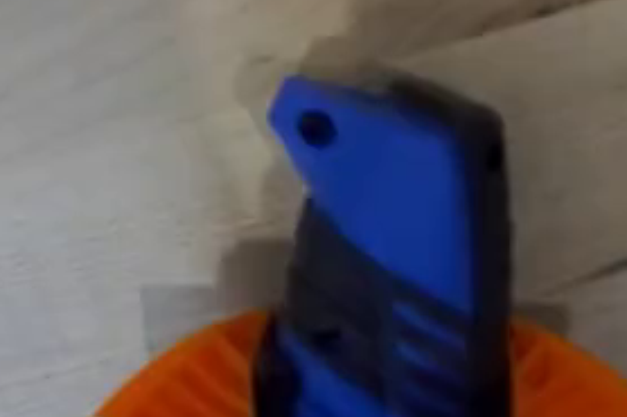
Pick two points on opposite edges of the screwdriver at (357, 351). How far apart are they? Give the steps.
Real size: about 4.9 cm
Opposite edges: (274, 350), (506, 354)
Apparent size = sqrt((506 - 274)^2 + (354 - 350)^2) = 232 px
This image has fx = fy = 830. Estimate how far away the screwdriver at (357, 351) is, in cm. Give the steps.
Distance = focal length * real size / apparent size = 830 * 4.9 / 232 = 17.5 cm
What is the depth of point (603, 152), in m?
0.18
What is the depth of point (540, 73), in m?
0.17
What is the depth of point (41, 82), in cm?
16.9
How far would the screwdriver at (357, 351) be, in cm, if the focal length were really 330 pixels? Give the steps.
Distance = focal length * real size / apparent size = 330 * 4.9 / 232 = 7.0 cm
